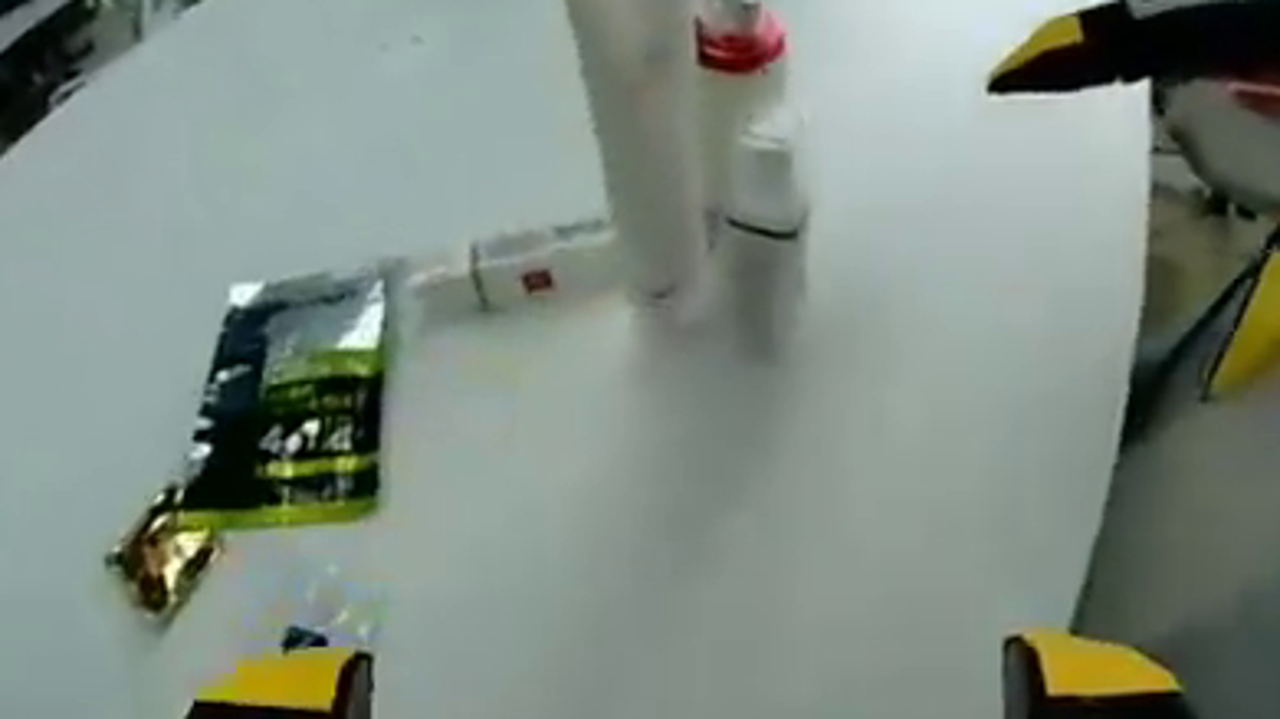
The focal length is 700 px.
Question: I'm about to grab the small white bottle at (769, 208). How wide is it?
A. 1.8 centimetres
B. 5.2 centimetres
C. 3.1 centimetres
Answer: C

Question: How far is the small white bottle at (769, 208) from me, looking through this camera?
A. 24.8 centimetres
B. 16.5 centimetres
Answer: A

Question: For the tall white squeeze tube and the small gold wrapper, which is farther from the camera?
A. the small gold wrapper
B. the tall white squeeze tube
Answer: A

